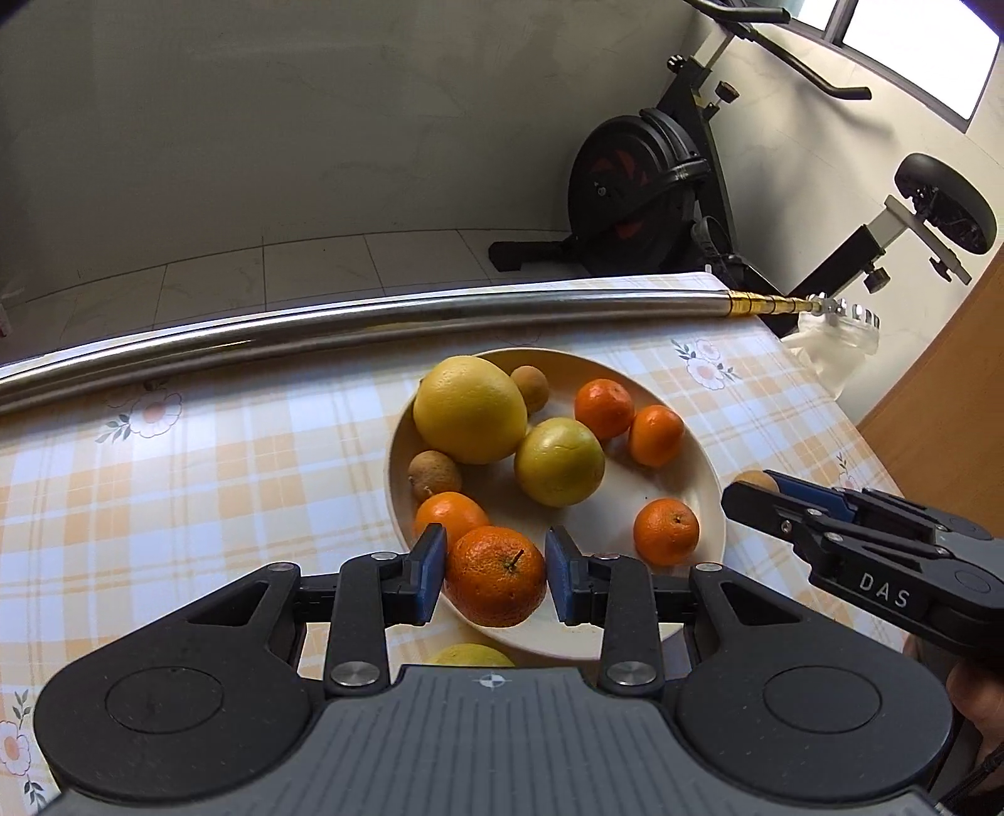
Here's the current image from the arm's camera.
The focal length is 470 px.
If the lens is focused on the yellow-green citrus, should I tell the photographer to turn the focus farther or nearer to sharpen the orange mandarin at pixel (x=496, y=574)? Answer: nearer
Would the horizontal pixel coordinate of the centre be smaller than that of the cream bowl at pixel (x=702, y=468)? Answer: yes
